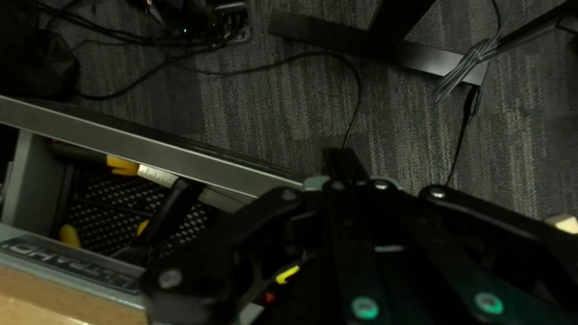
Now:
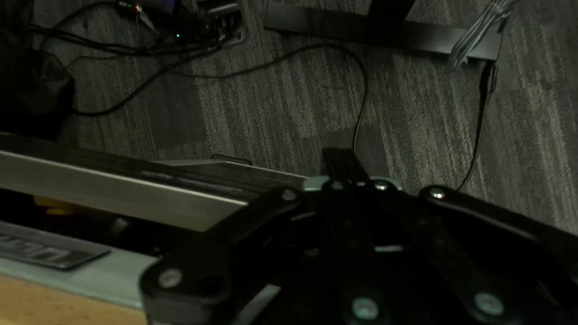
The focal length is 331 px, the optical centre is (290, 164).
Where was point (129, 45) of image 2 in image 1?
[136, 34]
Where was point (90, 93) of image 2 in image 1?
[94, 76]
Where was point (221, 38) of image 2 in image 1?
[226, 35]
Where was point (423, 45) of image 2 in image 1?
[417, 64]
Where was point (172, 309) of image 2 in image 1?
on the gripper
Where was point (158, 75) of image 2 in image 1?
[162, 66]
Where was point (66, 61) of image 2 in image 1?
[72, 43]
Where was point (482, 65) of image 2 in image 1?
[469, 88]
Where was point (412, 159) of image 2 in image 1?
[395, 168]
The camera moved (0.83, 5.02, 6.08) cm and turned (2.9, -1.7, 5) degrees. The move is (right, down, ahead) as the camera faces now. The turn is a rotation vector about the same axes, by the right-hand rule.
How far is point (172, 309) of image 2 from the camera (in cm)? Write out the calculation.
Same point in image 1: it moves with the camera, so can't triangulate
Depth ≈ 7.7 cm
